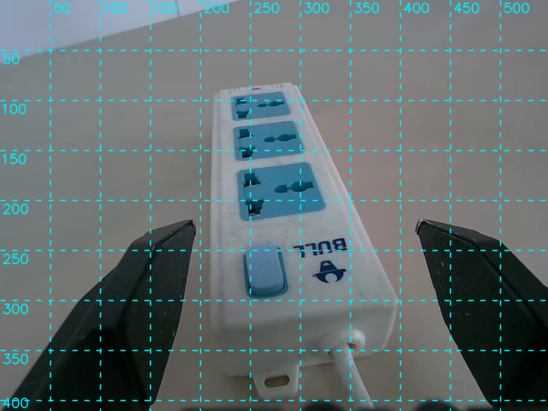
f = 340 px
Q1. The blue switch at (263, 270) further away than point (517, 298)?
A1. yes

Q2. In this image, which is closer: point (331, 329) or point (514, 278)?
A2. point (514, 278)

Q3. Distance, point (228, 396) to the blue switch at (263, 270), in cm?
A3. 4.8

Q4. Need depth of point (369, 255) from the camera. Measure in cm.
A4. 10.5

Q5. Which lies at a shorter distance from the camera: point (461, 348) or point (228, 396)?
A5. point (461, 348)

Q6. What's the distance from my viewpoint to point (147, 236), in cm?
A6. 8.5

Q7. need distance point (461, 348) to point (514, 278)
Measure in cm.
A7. 2.5

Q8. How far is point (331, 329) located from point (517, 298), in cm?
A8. 4.9

